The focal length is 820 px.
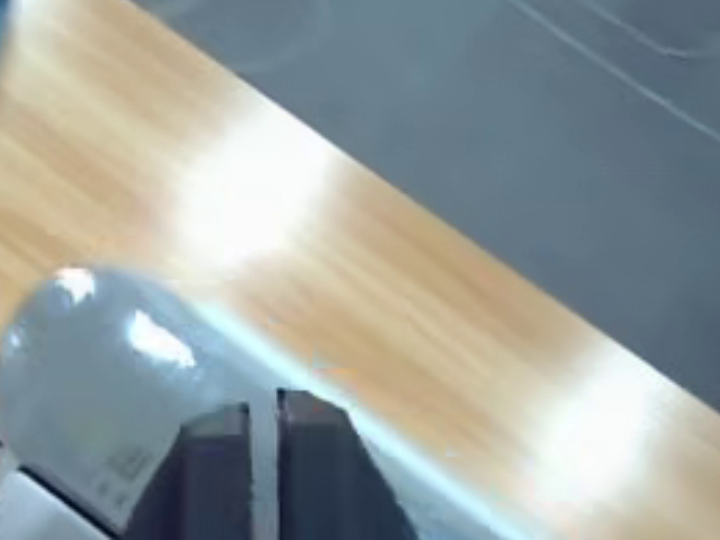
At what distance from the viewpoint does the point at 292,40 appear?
199.7cm

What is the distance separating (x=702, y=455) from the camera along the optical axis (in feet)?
1.679

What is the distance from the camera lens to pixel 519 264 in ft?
5.836

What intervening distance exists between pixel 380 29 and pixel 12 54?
5.566 ft

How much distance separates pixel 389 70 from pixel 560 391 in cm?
163.0

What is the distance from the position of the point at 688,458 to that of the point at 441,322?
16.7cm

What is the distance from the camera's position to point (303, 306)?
1.544 feet

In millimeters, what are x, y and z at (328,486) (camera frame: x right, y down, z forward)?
(-3, 23, 87)

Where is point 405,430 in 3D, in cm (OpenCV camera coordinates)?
(2.6, 8.6, 44.4)

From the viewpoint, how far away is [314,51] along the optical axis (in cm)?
200.2

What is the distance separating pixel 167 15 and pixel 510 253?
35.36 inches

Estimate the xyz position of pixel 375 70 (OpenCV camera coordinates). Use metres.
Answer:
(0.027, -0.440, 2.031)

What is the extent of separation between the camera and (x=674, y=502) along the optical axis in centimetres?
48.0

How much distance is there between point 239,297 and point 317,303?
46mm

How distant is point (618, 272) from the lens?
6.135 ft

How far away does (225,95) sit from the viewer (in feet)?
1.823

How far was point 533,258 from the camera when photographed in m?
1.804
